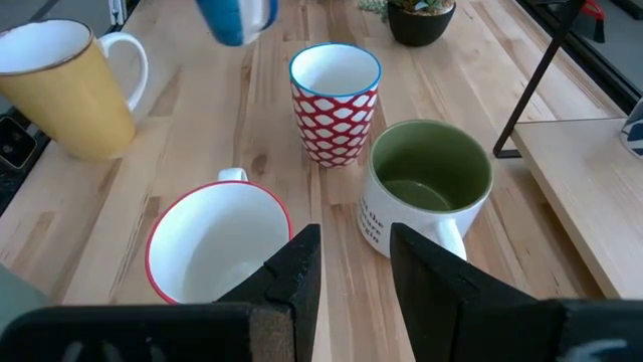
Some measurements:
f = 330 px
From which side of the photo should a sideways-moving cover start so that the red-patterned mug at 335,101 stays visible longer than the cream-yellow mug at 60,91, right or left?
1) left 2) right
1)
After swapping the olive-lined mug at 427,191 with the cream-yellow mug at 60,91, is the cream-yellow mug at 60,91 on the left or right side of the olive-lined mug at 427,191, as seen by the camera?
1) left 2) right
2)
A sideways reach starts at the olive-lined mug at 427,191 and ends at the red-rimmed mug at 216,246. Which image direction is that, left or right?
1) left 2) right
1)
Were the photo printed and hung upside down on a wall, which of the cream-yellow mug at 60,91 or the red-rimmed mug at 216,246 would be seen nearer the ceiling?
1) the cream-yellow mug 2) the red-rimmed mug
2)
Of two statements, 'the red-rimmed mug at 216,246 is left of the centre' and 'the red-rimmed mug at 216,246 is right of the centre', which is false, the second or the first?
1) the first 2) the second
2)
